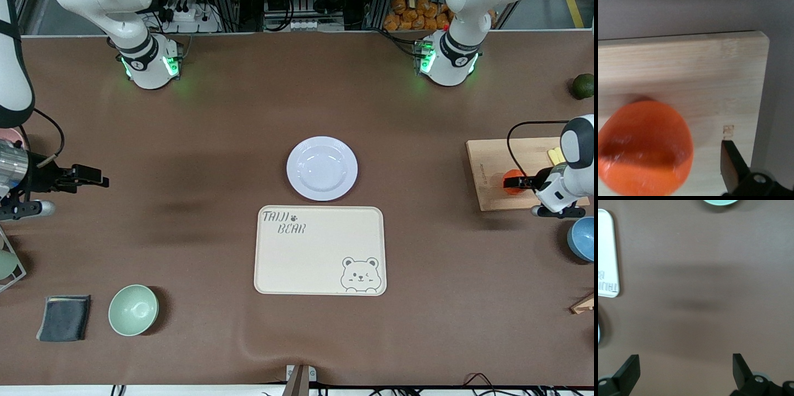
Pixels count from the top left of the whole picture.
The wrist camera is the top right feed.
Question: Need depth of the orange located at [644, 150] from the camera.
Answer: About 5.8 inches

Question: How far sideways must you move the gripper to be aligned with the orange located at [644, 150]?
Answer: 0.2 inches to the left

